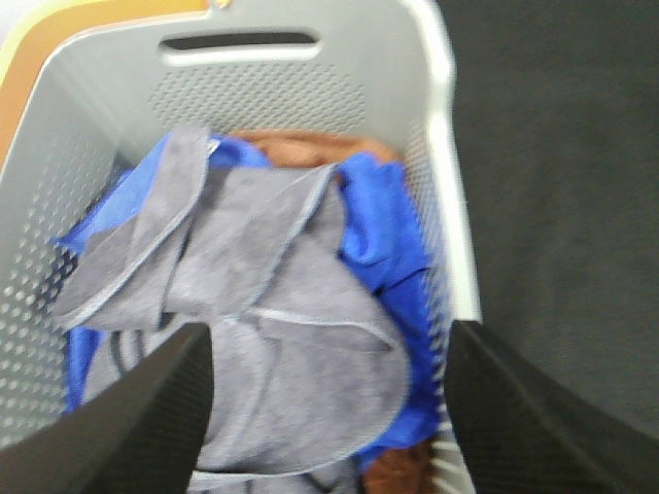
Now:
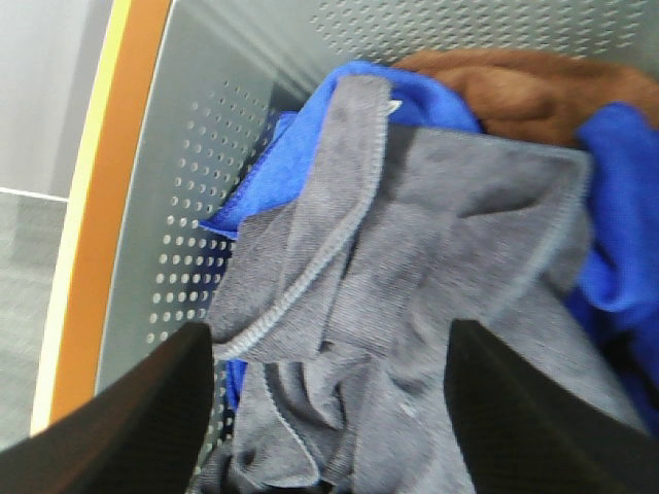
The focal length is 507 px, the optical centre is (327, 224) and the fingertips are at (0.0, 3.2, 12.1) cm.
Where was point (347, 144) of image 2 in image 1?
[179, 167]
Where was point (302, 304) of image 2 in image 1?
[144, 278]
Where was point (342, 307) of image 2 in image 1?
[179, 280]
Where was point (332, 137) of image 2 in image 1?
[168, 165]
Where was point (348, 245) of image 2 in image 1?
[182, 236]
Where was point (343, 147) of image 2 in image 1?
[177, 170]
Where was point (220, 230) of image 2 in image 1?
[69, 245]
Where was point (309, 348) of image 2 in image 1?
[151, 313]
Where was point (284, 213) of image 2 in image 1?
[129, 220]
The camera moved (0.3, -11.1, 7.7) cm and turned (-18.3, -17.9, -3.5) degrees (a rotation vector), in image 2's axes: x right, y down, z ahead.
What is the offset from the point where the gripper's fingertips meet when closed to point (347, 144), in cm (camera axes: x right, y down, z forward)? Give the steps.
Match in image 1: (179, 167)
Lens distortion: small
Corrected for the turn = (179, 167) rotated by (18.3, 17.9, 3.5) degrees = (346, -9)
Shift in y = -9 − 144 = -153 px
Pixels from centre = -9 − 224 = -233 px
Depth = (focal length × move down − pixels from centre × move ahead) ÷ shift = (507 × (-11.1) − (-233) × 7.7) ÷ (-153) = (-5627.7 − (-1794.1)) ÷ (-153) = -3833.6 ÷ (-153) = 25.1 cm
Right of the camera = (x − centre x) × depth ÷ focal length = (347 − 327) × 25.1 ÷ 507 = 1.0 cm
Down from the camera = (y − centre y) × depth ÷ focal length = (144 − 224) × 25.1 ÷ 507 = -4.0 cm
Offset = (right, down, depth) − fingertips = (1.0, -4.0, 25.1) − (0.0, 3.2, 12.1) = (1.0, -7.2, 13.0) cm
Would closing now pinch that exact spot? no
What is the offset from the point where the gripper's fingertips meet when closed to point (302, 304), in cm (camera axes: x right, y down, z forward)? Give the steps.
Match in image 1: (144, 278)
Lens distortion: small
Corrected for the turn = (144, 278) rotated by (18.3, 17.9, 3.5) degrees = (311, 108)
Shift in y = 108 − 304 = -196 px
Pixels from centre = 108 − 224 = -116 px
Depth = (focal length × move down − pixels from centre × move ahead) ÷ shift = (507 × (-11.1) − (-116) × 7.7) ÷ (-196) = (-5627.7 − (-893.2)) ÷ (-196) = -4734.5 ÷ (-196) = 24.2 cm
Right of the camera = (x − centre x) × depth ÷ focal length = (302 − 327) × 24.2 ÷ 507 = -1.2 cm
Down from the camera = (y − centre y) × depth ÷ focal length = (304 − 224) × 24.2 ÷ 507 = 3.8 cm
Offset = (right, down, depth) − fingertips = (-1.2, 3.8, 24.2) − (0.0, 3.2, 12.1) = (-1.2, 0.6, 12.1) cm
Would closing now pinch that exact spot? no
